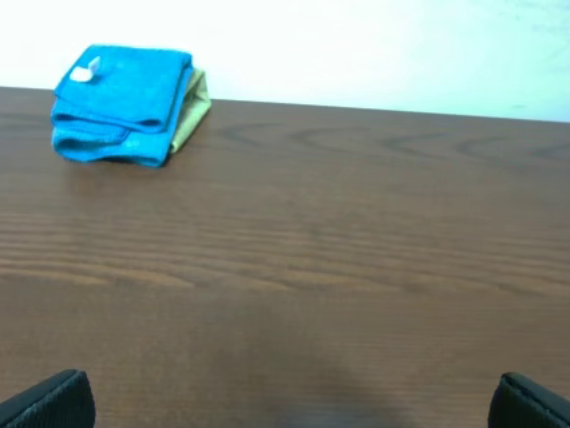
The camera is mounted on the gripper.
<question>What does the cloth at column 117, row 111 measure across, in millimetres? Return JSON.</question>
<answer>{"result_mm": 119}</answer>
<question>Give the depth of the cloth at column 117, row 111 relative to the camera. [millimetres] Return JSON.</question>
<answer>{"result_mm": 431}</answer>
